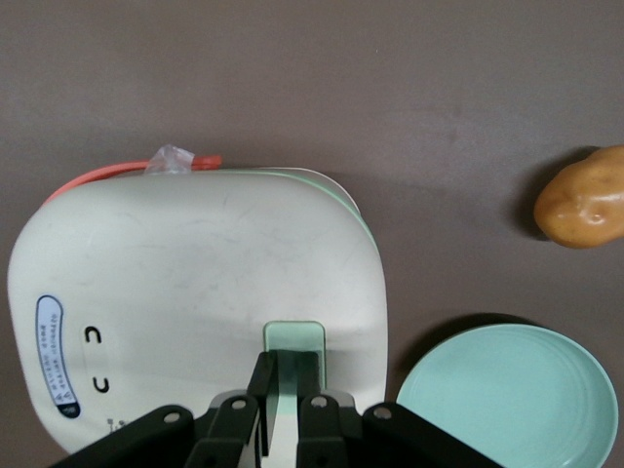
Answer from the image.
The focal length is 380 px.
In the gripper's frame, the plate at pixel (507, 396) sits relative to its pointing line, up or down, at 12 cm down.
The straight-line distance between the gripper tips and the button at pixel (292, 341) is 1 cm.
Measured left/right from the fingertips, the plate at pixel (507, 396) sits 19 cm right.
